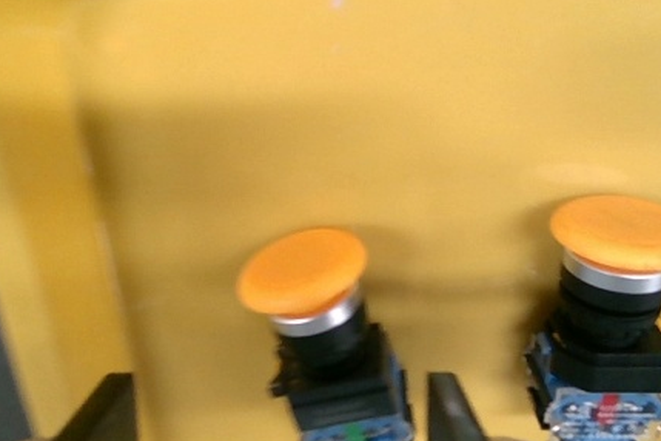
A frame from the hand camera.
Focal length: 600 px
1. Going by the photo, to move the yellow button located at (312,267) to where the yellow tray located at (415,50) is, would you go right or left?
right
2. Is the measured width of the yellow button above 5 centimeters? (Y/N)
N
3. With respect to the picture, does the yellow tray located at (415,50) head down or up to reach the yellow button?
down
